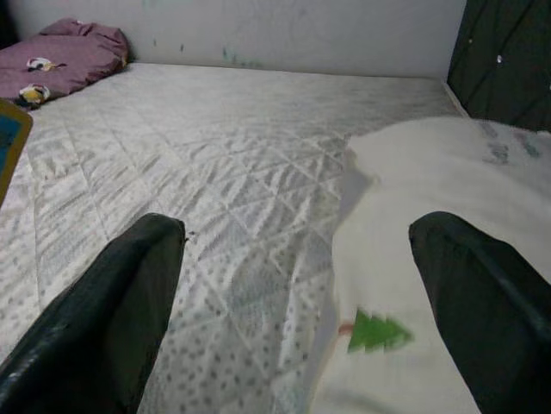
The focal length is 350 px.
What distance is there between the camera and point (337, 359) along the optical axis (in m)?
0.26

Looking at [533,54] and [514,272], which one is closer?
[514,272]

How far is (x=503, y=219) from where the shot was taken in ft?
0.98

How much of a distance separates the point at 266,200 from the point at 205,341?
28.5cm

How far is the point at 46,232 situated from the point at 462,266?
24.44 inches

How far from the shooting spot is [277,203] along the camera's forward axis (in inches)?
24.01

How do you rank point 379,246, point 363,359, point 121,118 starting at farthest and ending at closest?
point 121,118
point 379,246
point 363,359

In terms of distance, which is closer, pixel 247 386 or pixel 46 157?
pixel 247 386

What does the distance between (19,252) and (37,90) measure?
2.463 ft

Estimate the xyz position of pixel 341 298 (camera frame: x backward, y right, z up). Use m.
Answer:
(-0.306, 0.057, -0.083)

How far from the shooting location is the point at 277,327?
0.41 metres

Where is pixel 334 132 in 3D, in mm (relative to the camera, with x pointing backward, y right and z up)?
(-853, 142, 173)

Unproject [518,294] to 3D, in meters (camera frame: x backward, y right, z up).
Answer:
(-0.064, 0.044, -0.016)

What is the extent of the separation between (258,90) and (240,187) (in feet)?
1.91

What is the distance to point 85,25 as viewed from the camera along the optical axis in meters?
1.42

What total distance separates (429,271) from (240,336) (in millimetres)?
340

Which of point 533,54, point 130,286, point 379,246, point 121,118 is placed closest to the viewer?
point 130,286

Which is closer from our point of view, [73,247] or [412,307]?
[412,307]

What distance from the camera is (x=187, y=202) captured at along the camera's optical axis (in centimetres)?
61.4

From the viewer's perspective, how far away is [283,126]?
34.87 inches

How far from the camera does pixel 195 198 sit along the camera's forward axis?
62.1 cm

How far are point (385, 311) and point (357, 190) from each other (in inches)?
7.74

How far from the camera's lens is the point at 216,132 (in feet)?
2.82
